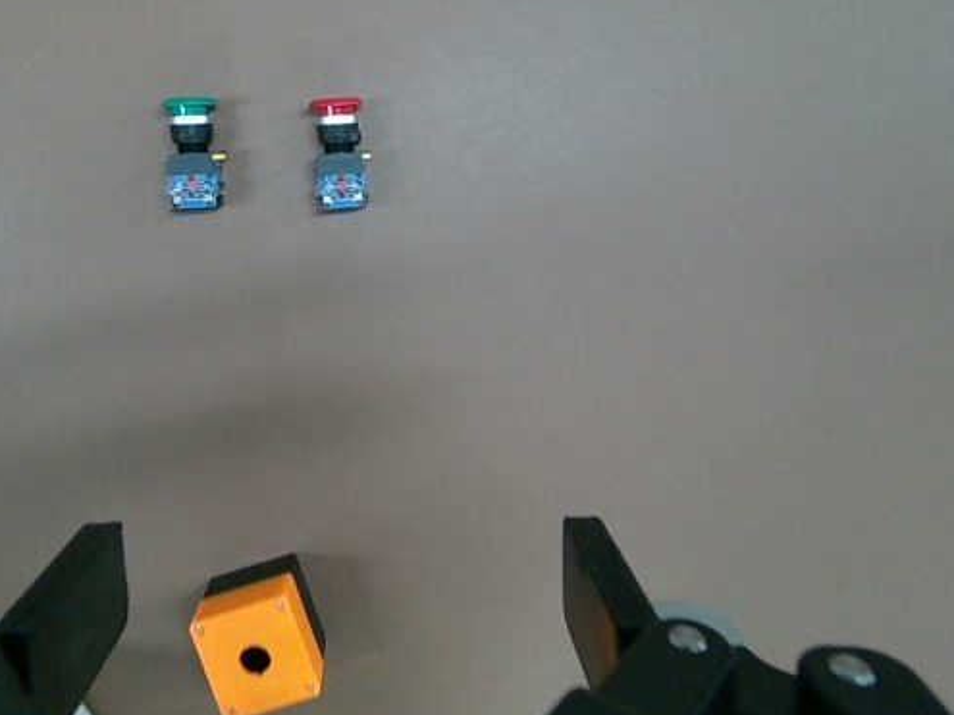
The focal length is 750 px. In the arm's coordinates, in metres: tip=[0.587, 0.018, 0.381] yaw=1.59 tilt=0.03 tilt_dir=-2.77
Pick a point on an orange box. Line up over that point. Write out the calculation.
Orange box: at (259, 638)
Where the gripper would land: (380, 296)
Gap right in the image ~ -0.087 m
Gap up in the image ~ -0.231 m
Image right, in the arm's axes = (cos(yaw), sin(yaw)) = (cos(1.59), sin(1.59)) = (-0.019, 1.000)
Image up, in the arm's axes = (-sin(yaw), cos(yaw)) = (-1.000, -0.019)
Move = gap right * image right + gap up * image up = -0.087 * (-0.019, 1.000) + (-0.231) * (-1.000, -0.019) = (0.233, -0.083) m
New position = tip + move = (0.587, 0.018) + (0.233, -0.083) = (0.820, -0.065) m
Length of the move = sqrt(0.233**2 + (-0.083)**2) = 0.247 m
Lined up before the move (within 0.02 m)? 0.247 >= 0.02, so no
